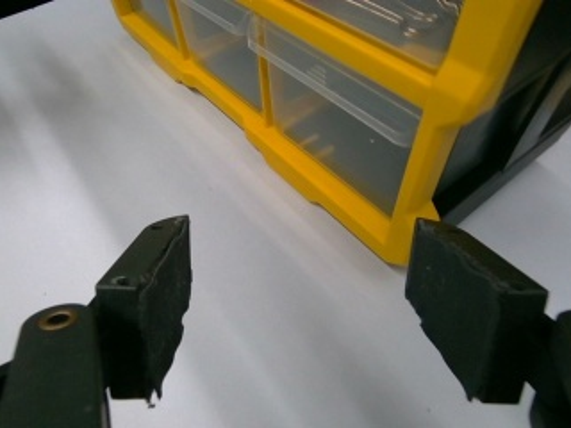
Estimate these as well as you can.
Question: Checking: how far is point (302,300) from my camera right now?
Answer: 22.2 cm.

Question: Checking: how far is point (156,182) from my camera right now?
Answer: 28.4 cm.

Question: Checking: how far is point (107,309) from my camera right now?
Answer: 6.8 cm.

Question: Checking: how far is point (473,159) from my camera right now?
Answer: 19.7 cm.

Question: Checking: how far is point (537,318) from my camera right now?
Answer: 7.1 cm.

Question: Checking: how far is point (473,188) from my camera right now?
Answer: 20.3 cm.

